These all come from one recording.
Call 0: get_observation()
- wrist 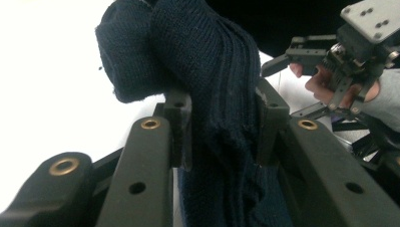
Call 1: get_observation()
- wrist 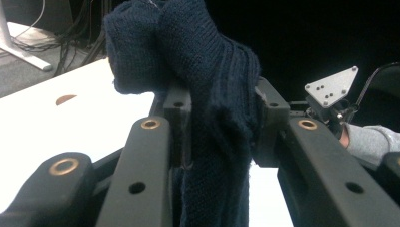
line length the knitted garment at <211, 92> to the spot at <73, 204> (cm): 6.2
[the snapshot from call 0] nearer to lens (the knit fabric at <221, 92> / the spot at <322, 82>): knit fabric at <221, 92>
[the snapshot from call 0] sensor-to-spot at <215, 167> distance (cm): 9.6
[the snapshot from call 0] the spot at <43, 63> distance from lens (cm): 25.9
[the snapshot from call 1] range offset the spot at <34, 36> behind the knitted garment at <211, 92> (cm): 176.7
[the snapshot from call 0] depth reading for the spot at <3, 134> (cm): 20.0
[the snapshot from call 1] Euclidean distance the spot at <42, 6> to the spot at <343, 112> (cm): 216.5
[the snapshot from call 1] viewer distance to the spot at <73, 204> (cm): 5.4
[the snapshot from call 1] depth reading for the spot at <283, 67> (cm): 119.0
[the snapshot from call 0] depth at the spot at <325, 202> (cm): 5.3
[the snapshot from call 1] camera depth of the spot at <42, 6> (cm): 169.9
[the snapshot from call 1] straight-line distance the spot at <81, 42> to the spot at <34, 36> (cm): 41.5
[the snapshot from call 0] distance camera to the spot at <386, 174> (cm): 6.4
